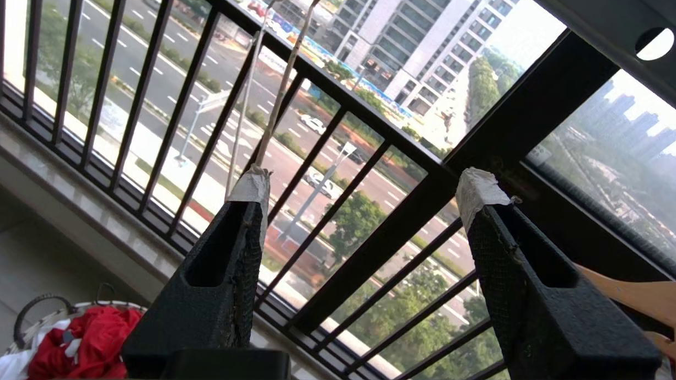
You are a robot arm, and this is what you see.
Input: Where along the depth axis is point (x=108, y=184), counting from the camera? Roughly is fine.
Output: Approx. 49in.
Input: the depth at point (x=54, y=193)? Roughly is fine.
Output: Approx. 47in.
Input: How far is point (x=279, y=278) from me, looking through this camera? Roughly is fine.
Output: Approx. 46in.
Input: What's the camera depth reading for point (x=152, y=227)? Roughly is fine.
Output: Approx. 48in.
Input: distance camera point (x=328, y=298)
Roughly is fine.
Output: Approx. 43in.
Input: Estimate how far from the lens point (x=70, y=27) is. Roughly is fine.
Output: Approx. 42in.
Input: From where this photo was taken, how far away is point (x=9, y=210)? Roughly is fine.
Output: Approx. 52in.
